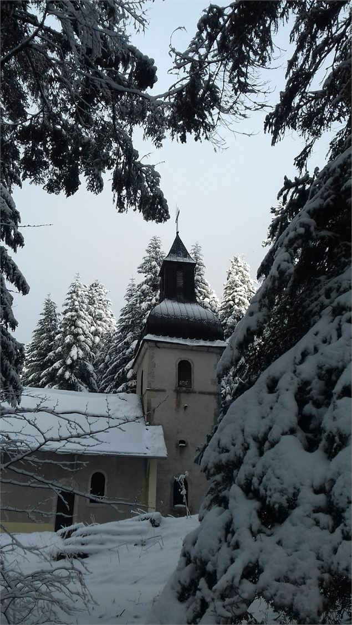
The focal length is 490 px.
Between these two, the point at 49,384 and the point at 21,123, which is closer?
the point at 21,123

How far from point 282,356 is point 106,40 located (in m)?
4.27

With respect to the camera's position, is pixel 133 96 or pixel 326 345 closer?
pixel 326 345

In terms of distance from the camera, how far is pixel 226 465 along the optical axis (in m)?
3.67

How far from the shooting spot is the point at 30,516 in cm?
408

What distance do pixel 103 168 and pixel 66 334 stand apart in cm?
2217

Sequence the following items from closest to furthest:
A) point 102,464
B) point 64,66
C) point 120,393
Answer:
point 64,66 → point 102,464 → point 120,393

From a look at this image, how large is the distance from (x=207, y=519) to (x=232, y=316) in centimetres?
2202

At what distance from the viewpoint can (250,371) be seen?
178 inches

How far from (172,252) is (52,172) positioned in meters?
14.6

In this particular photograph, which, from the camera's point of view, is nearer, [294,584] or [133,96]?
[294,584]

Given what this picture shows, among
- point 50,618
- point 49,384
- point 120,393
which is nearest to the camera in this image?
point 50,618

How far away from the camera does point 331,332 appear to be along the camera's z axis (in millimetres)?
3496

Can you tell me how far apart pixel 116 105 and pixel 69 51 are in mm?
812

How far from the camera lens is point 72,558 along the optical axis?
15.3ft

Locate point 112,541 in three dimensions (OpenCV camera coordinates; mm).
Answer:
(-983, 3572, 7652)

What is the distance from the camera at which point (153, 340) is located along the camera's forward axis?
59.8ft

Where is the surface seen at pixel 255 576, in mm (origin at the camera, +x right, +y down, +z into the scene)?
(498, 1663, 3092)

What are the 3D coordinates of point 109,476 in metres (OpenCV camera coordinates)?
(-2.19, 5.41, 16.22)

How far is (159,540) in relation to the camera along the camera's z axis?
768 centimetres

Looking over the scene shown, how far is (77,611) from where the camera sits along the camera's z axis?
5.01 metres

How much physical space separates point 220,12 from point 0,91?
2.61m

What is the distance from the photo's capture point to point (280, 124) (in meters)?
5.84
